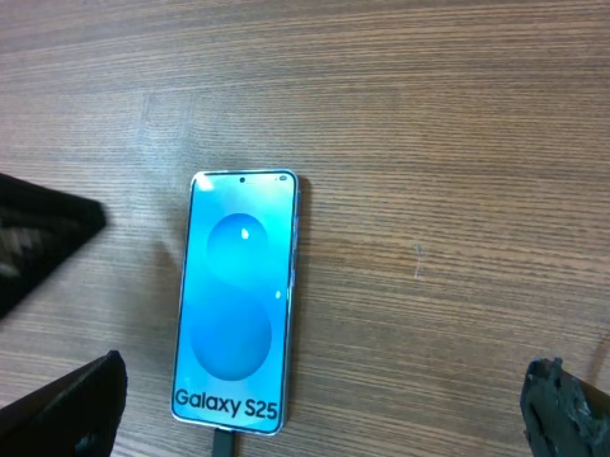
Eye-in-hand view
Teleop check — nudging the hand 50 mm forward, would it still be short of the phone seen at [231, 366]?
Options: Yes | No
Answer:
Yes
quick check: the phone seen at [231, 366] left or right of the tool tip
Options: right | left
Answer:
left
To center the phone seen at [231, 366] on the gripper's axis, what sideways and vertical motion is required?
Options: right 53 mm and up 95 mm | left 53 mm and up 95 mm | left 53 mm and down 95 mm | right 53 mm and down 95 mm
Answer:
left 53 mm and down 95 mm
